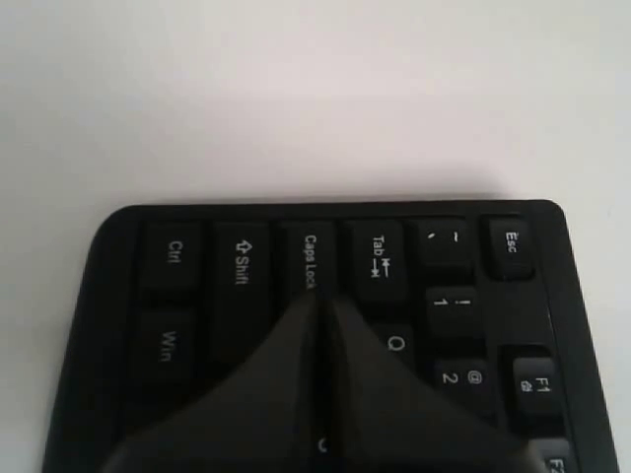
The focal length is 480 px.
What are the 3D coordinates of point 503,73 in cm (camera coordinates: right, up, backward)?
(7.1, 5.4, -18.4)

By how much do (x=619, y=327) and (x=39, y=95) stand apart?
206mm

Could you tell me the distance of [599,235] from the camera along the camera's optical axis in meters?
0.17

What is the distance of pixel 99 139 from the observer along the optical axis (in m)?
0.16

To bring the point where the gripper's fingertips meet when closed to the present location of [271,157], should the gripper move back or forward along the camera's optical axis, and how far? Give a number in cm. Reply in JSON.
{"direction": "forward", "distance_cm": 4.6}

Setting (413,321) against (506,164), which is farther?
(506,164)

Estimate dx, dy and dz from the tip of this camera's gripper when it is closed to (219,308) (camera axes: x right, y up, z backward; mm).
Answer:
(-27, 9, -8)

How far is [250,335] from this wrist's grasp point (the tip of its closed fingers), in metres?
0.02

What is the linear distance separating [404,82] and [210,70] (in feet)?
0.23

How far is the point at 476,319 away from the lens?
13.0cm

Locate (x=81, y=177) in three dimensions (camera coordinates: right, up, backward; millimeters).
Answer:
(-75, 13, -158)

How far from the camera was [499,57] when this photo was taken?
0.612 feet

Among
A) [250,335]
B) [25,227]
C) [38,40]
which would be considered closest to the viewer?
[250,335]

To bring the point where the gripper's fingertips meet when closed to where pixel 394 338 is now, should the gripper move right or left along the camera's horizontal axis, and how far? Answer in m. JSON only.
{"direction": "right", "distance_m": 0.019}

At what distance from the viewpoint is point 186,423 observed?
0.198 ft

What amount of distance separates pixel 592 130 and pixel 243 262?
0.14 meters

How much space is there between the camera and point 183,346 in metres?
0.12

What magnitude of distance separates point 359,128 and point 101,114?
0.09 meters

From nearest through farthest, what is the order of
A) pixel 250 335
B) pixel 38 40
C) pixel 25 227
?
1. pixel 250 335
2. pixel 25 227
3. pixel 38 40

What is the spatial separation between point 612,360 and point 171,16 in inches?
7.49

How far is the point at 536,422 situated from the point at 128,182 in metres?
0.14

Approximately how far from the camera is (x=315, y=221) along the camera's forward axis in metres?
0.14

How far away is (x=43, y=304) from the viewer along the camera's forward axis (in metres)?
0.14

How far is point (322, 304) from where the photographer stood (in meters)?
0.11

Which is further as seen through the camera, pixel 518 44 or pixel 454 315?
pixel 518 44

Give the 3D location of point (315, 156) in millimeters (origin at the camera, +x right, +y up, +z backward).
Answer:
(0, 21, -167)

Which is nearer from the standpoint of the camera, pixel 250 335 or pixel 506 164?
pixel 250 335
